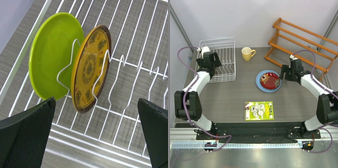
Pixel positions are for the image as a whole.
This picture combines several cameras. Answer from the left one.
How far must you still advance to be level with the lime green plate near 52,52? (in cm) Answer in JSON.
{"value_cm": 8.8}
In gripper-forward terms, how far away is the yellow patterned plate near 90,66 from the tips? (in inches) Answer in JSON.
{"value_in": 3.9}
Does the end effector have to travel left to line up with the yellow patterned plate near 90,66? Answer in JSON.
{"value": true}
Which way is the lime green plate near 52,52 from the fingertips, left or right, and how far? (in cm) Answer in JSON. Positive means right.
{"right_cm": -6.9}
